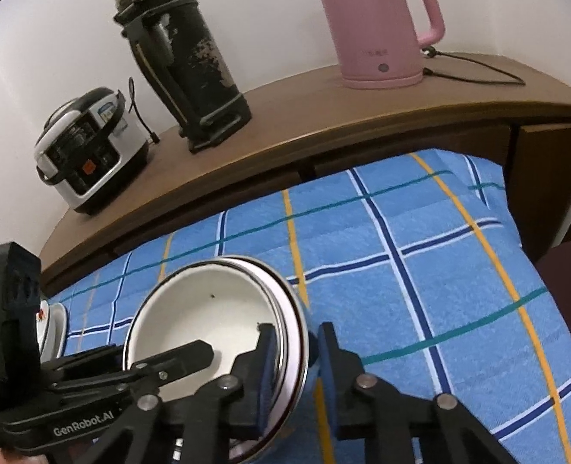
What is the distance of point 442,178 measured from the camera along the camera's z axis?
23.7cm

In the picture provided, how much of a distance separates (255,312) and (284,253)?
0.093 m

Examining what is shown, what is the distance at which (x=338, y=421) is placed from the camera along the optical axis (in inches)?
2.35

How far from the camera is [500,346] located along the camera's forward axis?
0.395ft

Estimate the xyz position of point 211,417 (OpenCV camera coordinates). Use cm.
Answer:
(-2.1, 4.9, 5.6)

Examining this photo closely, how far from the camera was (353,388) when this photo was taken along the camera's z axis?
70 millimetres

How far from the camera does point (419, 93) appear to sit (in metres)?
0.309

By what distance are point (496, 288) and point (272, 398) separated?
17.5cm

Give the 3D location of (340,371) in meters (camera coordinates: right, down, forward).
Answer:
(0.019, 0.048, 0.081)

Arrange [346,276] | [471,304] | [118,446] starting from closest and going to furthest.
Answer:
[118,446]
[471,304]
[346,276]

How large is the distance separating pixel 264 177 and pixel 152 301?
0.730 feet

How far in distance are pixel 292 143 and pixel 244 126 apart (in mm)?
137

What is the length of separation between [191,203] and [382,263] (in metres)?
0.260

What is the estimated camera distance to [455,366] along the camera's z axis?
0.126 m

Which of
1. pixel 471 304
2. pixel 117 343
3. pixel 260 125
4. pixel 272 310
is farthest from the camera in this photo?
pixel 260 125

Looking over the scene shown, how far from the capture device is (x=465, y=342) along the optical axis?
0.439ft

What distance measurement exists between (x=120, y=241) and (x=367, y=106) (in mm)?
423

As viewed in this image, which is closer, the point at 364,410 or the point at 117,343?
the point at 364,410

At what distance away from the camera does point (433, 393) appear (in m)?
0.121

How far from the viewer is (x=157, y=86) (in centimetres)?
29.5

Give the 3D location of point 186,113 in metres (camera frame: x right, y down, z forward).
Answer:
(-0.140, -0.172, 0.332)

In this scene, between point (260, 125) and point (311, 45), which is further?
point (311, 45)
